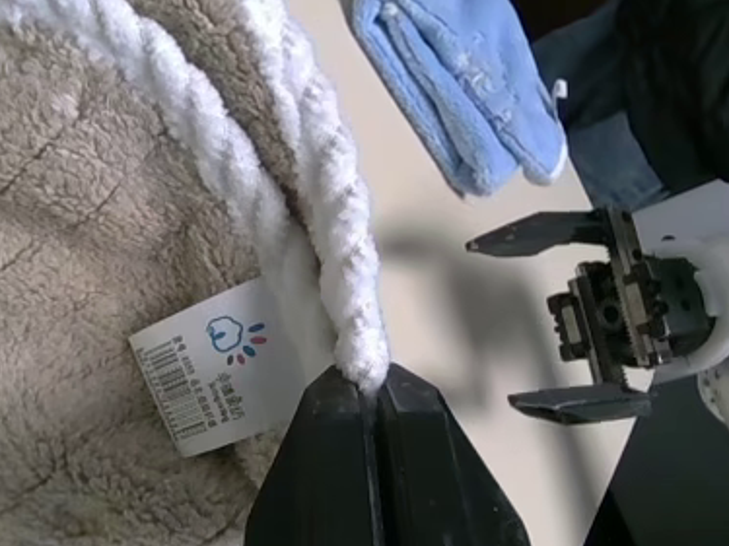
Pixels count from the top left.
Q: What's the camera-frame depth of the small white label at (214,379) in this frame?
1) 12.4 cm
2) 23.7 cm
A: 1) 12.4 cm
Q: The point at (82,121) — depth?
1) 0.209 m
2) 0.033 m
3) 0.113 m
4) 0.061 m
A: 3) 0.113 m
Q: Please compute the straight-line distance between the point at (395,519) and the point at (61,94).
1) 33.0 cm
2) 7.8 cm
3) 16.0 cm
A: 2) 7.8 cm
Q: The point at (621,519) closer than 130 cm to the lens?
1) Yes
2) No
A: 2) No
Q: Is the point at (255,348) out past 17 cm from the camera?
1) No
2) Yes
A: 1) No
